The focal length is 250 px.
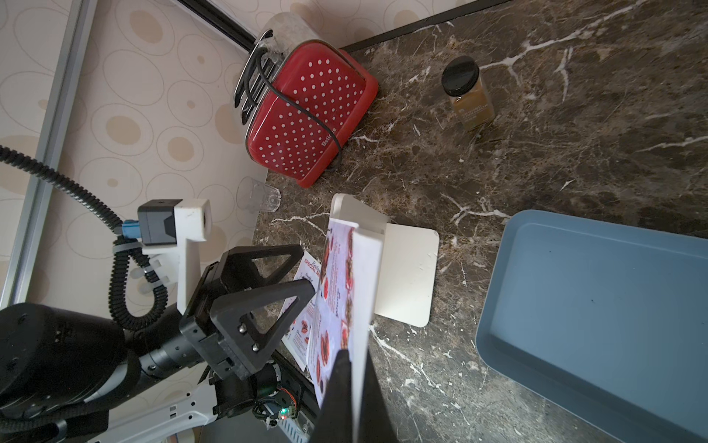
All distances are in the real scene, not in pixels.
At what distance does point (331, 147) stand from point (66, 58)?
51.6 cm

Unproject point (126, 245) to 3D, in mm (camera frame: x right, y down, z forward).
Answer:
(-183, 19, 200)

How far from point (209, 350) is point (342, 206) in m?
0.166

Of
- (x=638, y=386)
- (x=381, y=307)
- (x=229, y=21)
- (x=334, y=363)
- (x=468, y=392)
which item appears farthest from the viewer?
(x=229, y=21)

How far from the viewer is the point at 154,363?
8.44 inches

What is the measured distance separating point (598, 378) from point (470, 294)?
0.476ft

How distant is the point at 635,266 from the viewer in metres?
0.262

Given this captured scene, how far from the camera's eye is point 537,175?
1.088 feet

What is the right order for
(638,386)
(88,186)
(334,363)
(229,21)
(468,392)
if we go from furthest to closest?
(229,21) → (88,186) → (468,392) → (638,386) → (334,363)

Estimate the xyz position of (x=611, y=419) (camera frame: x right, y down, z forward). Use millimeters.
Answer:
(260, 187, 248)

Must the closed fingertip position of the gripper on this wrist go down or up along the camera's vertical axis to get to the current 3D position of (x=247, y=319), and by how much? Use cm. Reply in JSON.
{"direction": "down", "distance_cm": 2.7}

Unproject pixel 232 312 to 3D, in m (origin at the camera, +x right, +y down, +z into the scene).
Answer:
(-0.093, 0.066, 0.191)

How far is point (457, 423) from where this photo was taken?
34.8 cm

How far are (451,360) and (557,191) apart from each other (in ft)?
0.848

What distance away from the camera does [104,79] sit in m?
0.522

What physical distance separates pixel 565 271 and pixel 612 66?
0.240 meters

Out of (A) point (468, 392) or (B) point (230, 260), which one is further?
(A) point (468, 392)

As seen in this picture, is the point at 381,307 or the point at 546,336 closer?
the point at 546,336

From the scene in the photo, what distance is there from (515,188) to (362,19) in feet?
1.555

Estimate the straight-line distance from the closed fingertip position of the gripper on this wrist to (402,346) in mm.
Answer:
359

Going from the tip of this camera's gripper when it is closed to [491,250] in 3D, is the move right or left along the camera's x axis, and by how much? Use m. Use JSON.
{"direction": "right", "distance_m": 0.197}

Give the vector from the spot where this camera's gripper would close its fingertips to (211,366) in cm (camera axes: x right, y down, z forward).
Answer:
(-11.9, 6.4, 11.2)

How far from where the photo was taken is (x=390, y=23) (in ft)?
1.765

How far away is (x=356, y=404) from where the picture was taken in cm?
6.7

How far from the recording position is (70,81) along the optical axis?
18.47 inches

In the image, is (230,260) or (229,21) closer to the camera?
(230,260)

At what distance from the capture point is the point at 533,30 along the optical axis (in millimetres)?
359
